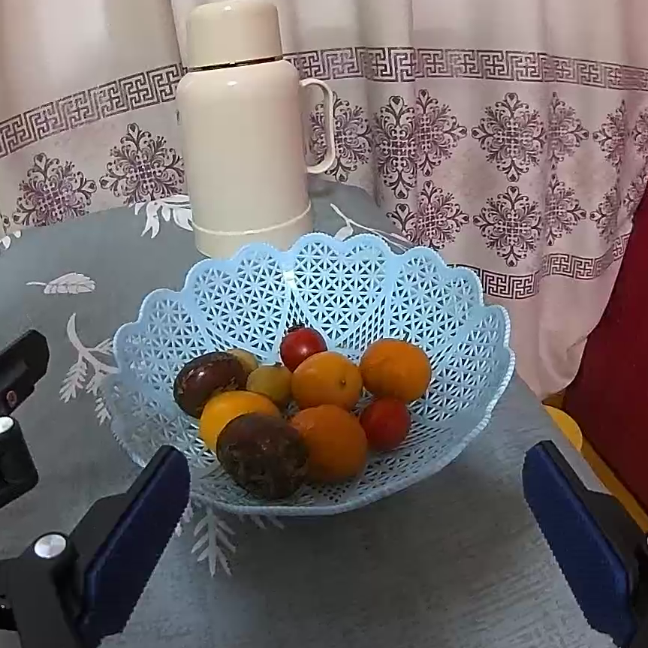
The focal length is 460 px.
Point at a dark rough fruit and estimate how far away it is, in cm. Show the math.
Location: (262, 450)
Opposite edges: (231, 421), (298, 488)
Size in the image = √((298 − 231)² + (488 − 421)²) = 95 px
Actual size ≈ 4.1 cm
Depth = focal length × actual size / size in the image = 460 × 4.1 / 95 = 19.9 cm
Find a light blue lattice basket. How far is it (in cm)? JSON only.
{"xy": [354, 288], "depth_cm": 32.1}
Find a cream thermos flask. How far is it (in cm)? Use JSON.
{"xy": [237, 91], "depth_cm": 35.5}
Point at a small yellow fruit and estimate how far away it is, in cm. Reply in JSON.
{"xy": [224, 407], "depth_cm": 21.7}
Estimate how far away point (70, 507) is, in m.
0.200
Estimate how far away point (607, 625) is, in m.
0.062
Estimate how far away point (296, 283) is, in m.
0.324
